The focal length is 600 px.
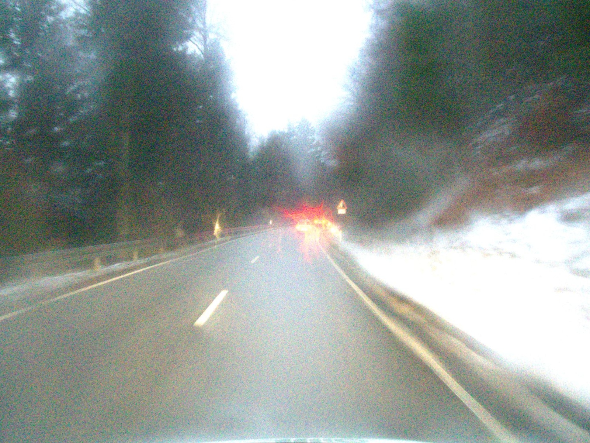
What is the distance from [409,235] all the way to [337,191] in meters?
24.5

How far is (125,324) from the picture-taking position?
854cm

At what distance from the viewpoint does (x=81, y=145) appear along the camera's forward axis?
21.8 metres

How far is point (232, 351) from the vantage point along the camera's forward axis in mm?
6945

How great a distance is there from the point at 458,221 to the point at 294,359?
37.4 ft

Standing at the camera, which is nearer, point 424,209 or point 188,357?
point 188,357

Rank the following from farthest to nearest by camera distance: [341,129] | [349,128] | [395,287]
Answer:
[349,128]
[341,129]
[395,287]

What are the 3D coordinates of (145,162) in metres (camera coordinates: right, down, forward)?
(-14.79, -5.50, 58.59)

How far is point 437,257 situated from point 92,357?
1101 centimetres

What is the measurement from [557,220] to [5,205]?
16066mm

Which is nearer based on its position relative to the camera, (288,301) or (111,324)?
(111,324)

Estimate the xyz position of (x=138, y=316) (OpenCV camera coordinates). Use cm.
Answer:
(-239, 138, 908)

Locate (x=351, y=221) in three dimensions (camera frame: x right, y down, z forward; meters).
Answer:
(4.36, -0.02, 45.51)

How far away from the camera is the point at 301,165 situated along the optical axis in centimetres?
4550

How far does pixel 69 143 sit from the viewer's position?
25696mm

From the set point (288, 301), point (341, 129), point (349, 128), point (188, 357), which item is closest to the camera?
point (188, 357)

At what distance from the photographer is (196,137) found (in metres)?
47.6

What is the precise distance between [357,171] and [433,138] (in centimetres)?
1856

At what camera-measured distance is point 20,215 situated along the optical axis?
19.2 meters

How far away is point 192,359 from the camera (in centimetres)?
661

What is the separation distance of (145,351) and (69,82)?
78.9 feet

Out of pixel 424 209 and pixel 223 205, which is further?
pixel 223 205

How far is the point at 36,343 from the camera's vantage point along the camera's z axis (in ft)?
23.4
